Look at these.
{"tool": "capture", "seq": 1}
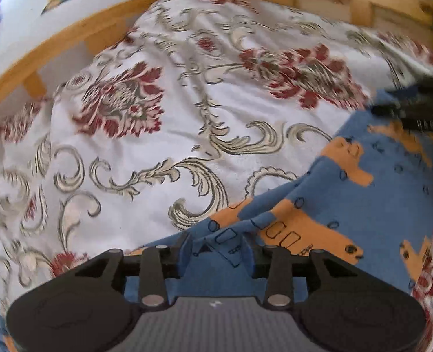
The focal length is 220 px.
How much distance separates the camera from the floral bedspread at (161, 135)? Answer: approximately 26.6 cm
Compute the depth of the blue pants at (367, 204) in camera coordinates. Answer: approximately 14.5 cm
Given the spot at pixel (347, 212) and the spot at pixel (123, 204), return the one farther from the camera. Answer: the spot at pixel (123, 204)
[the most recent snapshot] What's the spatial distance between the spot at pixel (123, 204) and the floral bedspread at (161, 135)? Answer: approximately 10.0 cm
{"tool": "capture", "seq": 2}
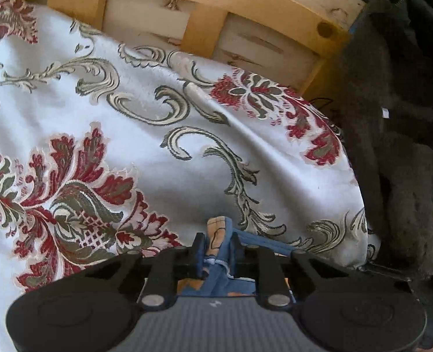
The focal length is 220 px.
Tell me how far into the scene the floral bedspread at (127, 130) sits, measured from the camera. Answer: approximately 15.4 cm
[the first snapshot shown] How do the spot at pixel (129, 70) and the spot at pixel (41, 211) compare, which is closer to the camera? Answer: the spot at pixel (41, 211)
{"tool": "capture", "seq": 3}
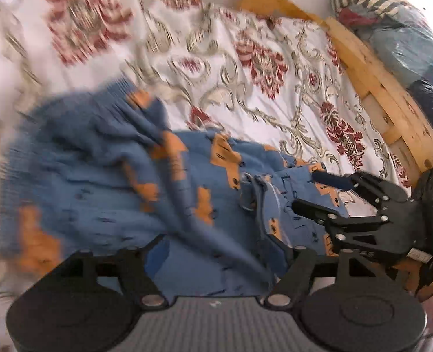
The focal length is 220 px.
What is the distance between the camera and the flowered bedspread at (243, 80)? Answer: approximately 36.2 cm
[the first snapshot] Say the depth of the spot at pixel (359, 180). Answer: approximately 16.3 cm
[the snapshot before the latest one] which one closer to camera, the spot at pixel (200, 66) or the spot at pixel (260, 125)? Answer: the spot at pixel (260, 125)
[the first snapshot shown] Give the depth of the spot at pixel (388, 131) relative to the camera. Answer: approximately 18.5 cm
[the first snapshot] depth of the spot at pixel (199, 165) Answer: approximately 21.2 cm
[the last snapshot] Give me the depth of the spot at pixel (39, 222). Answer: approximately 11.1 cm
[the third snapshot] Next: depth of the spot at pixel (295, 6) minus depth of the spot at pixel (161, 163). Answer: approximately 37.0 cm
